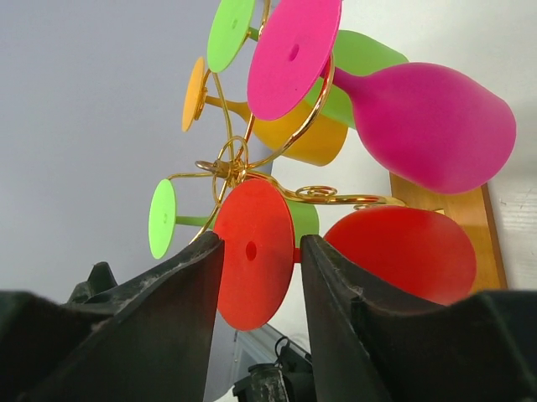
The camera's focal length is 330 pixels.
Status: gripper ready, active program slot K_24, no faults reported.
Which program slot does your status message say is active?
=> K_24
What about the red foot disc at x=255, y=264, within 1 inch of the jaw tips? Return a boolean.
=> True
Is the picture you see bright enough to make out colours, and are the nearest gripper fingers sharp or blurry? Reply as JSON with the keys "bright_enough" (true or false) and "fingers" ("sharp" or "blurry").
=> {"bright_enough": true, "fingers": "blurry"}
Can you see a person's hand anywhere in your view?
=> No, there isn't one.
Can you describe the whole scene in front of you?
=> Several brightly coloured goblets in green, orange, pink and red hang from a gold-coloured wire rack with a wooden piece at one end. My black gripper fingers are at the bottom of the view, on either side of the red goblet's round foot. Behind everything are plain grey and whitish surfaces.
